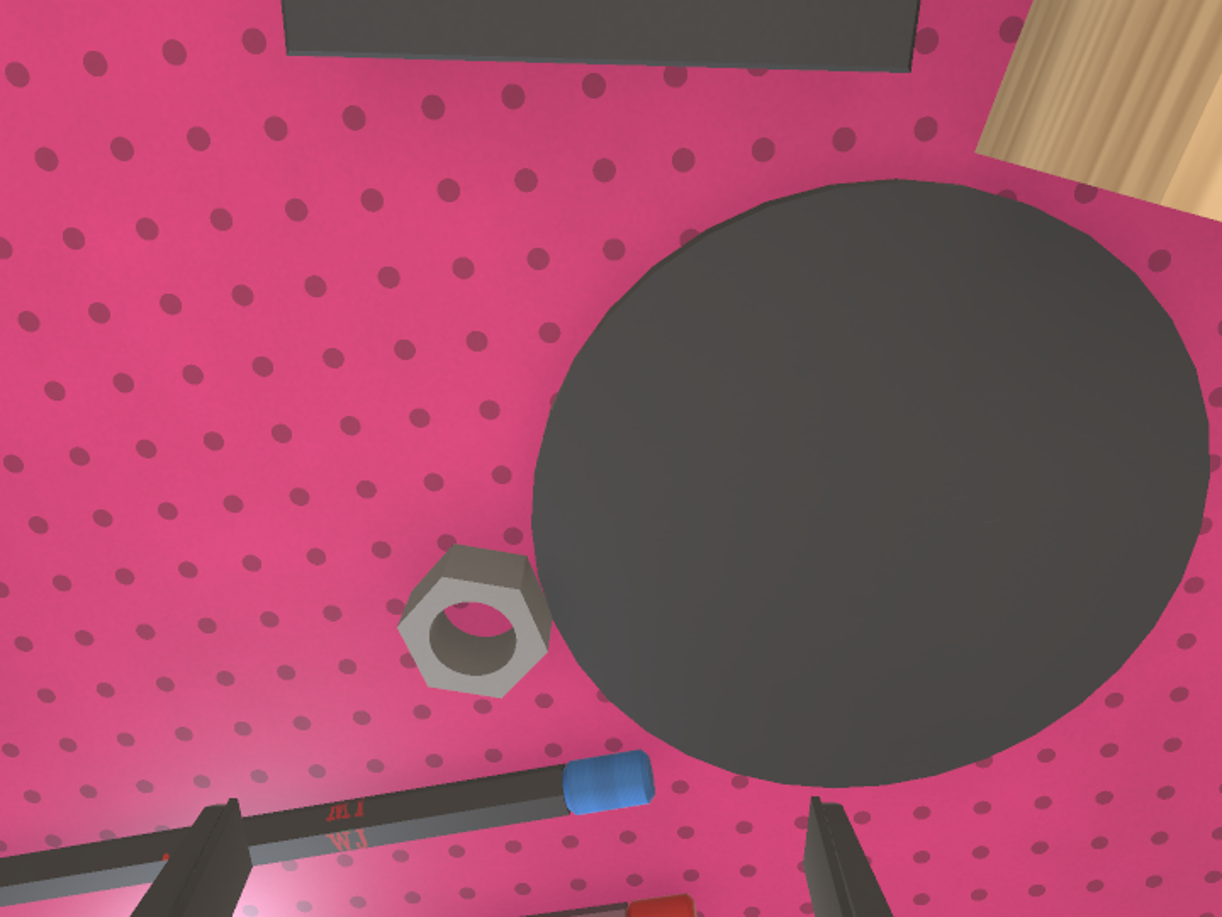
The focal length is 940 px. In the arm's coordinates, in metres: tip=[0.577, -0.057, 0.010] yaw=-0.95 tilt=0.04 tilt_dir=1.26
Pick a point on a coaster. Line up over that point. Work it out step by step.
Coaster: at (869, 483)
Where the gripper would land: (547, 670)
Offset right in the picture ≈ 0.047 m
Offset up in the picture ≈ 0.035 m
Picture right, in the arm's axes = (cos(yaw), sin(yaw)) = (cos(-0.95), sin(-0.95)) = (0.582, -0.813)
Picture up, in the arm's axes = (-sin(yaw), cos(yaw)) = (0.813, 0.582)
Move = offset right · picture right + offset up · picture up = 0.047 · (0.582, -0.813) + 0.035 · (0.813, 0.582) = (0.056, -0.018) m
New position = tip + move = (0.577, -0.057) + (0.056, -0.018) = (0.633, -0.075) m
Distance to move = √(0.056² + (-0.018)²) = 0.059 m
Lined up to begin with (within 0.02 m)? 0.059 ≥ 0.02, so no
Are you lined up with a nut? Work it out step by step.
Nut: at (469, 652)
Where the gripper would land: (547, 670)
Offset right in the picture ≈ -0.011 m
Offset up in the picture ≈ 0.007 m
Picture right, in the arm's axes = (cos(yaw), sin(yaw)) = (cos(-0.95), sin(-0.95)) = (0.582, -0.813)
Picture up, in the arm's axes = (-sin(yaw), cos(yaw)) = (0.813, 0.582)
Move = offset right · picture right + offset up · picture up = -0.011 · (0.582, -0.813) + 0.007 · (0.813, 0.582) = (-0.001, 0.013) m
New position = tip + move = (0.577, -0.057) + (-0.001, 0.013) = (0.576, -0.044) m
Distance to move = √((-0.001)² + 0.013²) = 0.013 m
Lined up (within 0.02 m)? 0.013 < 0.02, so yes
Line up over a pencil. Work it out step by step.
Pencil: at (347, 824)
Where the gripper would land: (547, 670)
Offset right in the picture ≈ -0.033 m
Offset up in the picture ≈ -0.026 m
Picture right, in the arm's axes = (cos(yaw), sin(yaw)) = (cos(-0.95), sin(-0.95)) = (0.582, -0.813)
Picture up, in the arm's axes = (-sin(yaw), cos(yaw)) = (0.813, 0.582)
Move = offset right · picture right + offset up · picture up = -0.033 · (0.582, -0.813) + (-0.026) · (0.813, 0.582) = (-0.040, 0.012) m
New position = tip + move = (0.577, -0.057) + (-0.040, 0.012) = (0.537, -0.045) m
Distance to move = √((-0.040)² + 0.012²) = 0.042 m
Lined up to begin with (within 0.02 m)? 0.042 ≥ 0.02, so no
